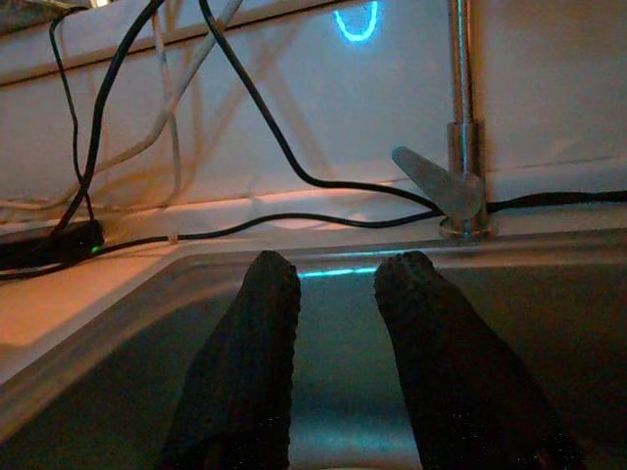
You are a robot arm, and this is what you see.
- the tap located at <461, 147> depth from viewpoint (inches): 11.5
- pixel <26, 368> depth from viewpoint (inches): 9.4
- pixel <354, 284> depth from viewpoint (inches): 11.8
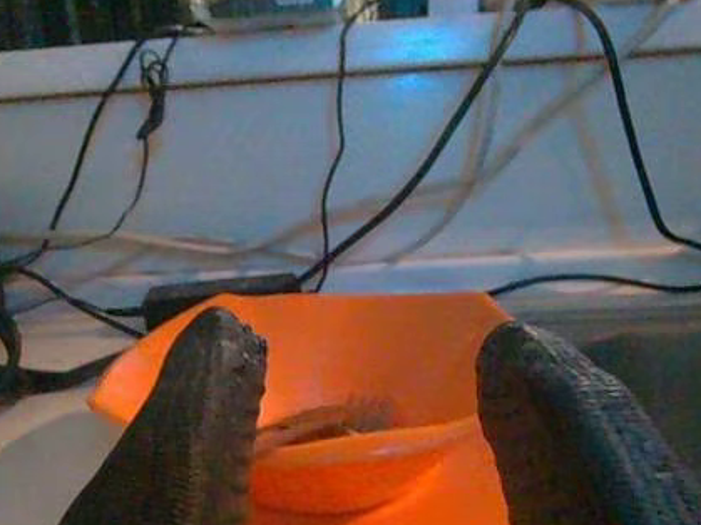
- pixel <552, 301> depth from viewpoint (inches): 22.9
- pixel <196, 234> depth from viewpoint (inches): 23.7
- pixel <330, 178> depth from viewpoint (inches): 23.1
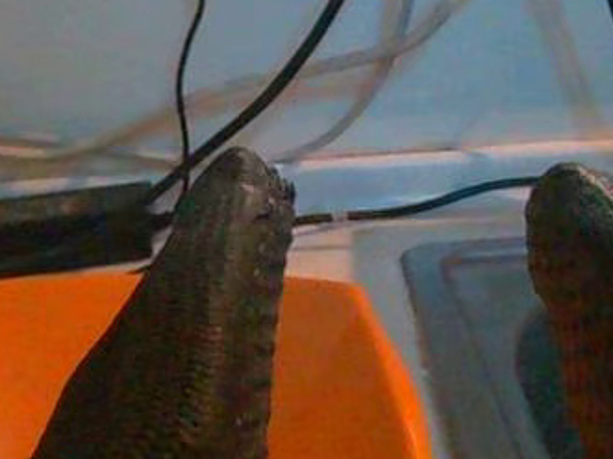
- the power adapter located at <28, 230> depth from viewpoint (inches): 17.0
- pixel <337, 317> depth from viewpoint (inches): 8.7
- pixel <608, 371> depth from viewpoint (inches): 2.8
